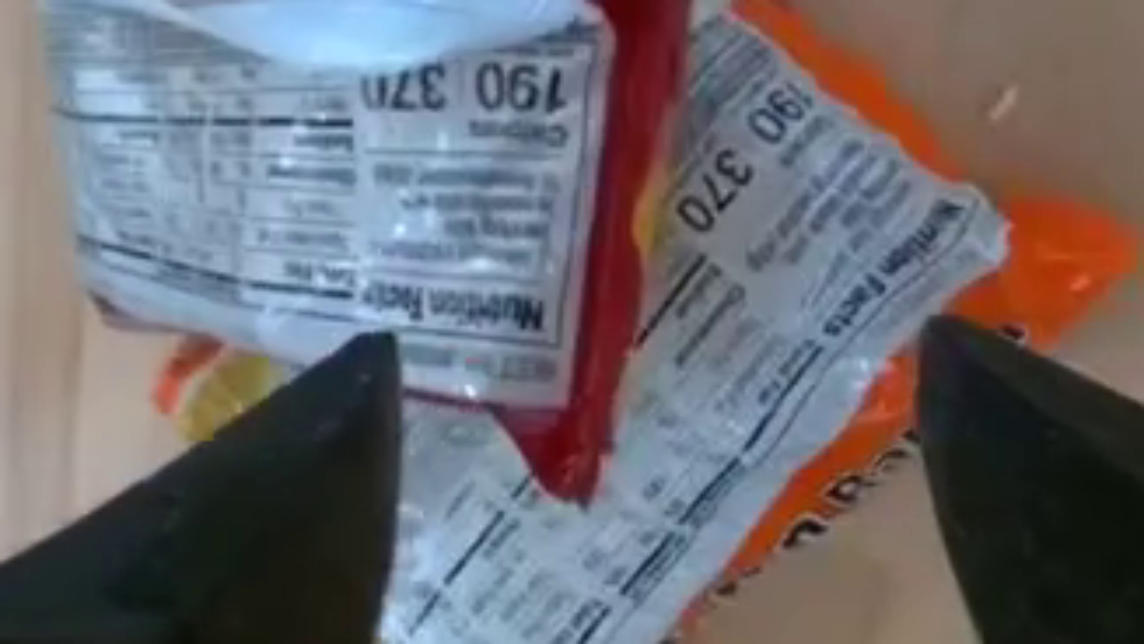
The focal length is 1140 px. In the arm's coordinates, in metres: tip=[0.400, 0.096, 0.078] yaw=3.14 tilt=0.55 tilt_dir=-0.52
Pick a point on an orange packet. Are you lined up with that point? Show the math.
Orange packet: at (802, 376)
Going straight down, the gripper lands at: (816, 305)
Offset right in the image ≈ -0.001 m
Offset up in the image ≈ -0.010 m
Image right, in the arm's axes = (cos(yaw), sin(yaw)) = (cos(3.14), sin(3.14)) = (-1.000, 0.002)
Image up, in the arm's axes = (-sin(yaw), cos(yaw)) = (-0.002, -1.000)
Move = offset right × image right + offset up × image up = -0.001 × (-1.000, 0.002) + (-0.010) × (-0.002, -1.000) = (0.001, 0.010) m
Goal = tip + move = (0.400, 0.096) + (0.001, 0.010) = (0.401, 0.106) m
Distance to move = √(0.001² + 0.010²) = 0.010 m
Lined up (within 0.02 m)? 0.010 < 0.02, so yes
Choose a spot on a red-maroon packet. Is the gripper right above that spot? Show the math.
Red-maroon packet: at (369, 29)
Going straight down, the gripper lands at: (816, 305)
Offset right in the image ≈ -0.042 m
Offset up in the image ≈ 0.037 m
Image right, in the arm's axes = (cos(yaw), sin(yaw)) = (cos(3.14), sin(3.14)) = (-1.000, 0.002)
Image up, in the arm's axes = (-sin(yaw), cos(yaw)) = (-0.002, -1.000)
Move = offset right × image right + offset up × image up = -0.042 × (-1.000, 0.002) + 0.037 × (-0.002, -1.000) = (0.042, -0.037) m
Goal = tip + move = (0.400, 0.096) + (0.042, -0.037) = (0.442, 0.059) m
Distance to move = √(0.042² + (-0.037)²) = 0.056 m
Lined up (within 0.02 m)? 0.056 ≥ 0.02, so no
